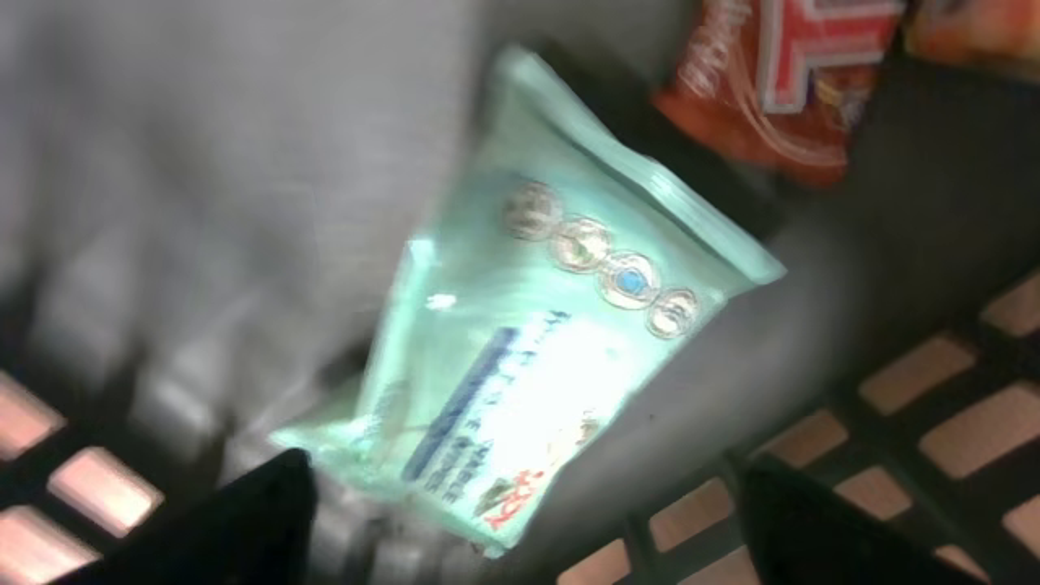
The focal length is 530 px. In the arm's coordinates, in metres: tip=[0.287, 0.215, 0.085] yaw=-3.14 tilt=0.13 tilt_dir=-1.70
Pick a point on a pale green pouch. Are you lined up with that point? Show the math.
Pale green pouch: pixel (537, 327)
Spot straight below the gripper: (517, 372)
Offset right in the picture ≈ 0.005 m
Offset up in the picture ≈ 0.012 m
Picture right, in the arm's axes = (cos(yaw), sin(yaw)) = (cos(-3.14), sin(-3.14)) = (-1.000, -0.002)
Picture up, in the arm's axes = (-sin(yaw), cos(yaw)) = (0.002, -1.000)
Move = offset right × picture right + offset up × picture up = 0.005 × (-1.000, -0.002) + 0.012 × (0.002, -1.000) = (-0.005, -0.012) m
Goal = tip + move = (0.287, 0.215) + (-0.005, -0.012) = (0.282, 0.203) m
Length of the move = √((-0.005)² + (-0.012)²) = 0.013 m
Lined up (within 0.02 m)? 0.013 < 0.02, so yes
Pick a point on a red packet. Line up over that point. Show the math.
Red packet: pixel (780, 67)
Spot straight below the gripper: (517, 372)
Offset right in the picture ≈ 0.060 m
Offset up in the picture ≈ 0.074 m
Picture right, in the arm's axes = (cos(yaw), sin(yaw)) = (cos(-3.14), sin(-3.14)) = (-1.000, -0.002)
Picture up, in the arm's axes = (-sin(yaw), cos(yaw)) = (0.002, -1.000)
Move = offset right × picture right + offset up × picture up = 0.060 × (-1.000, -0.002) + 0.074 × (0.002, -1.000) = (-0.060, -0.074) m
Goal = tip + move = (0.287, 0.215) + (-0.060, -0.074) = (0.227, 0.141) m
Length of the move = √((-0.060)² + (-0.074)²) = 0.095 m
Lined up before moving (within 0.02 m)? 0.095 ≥ 0.02, so no
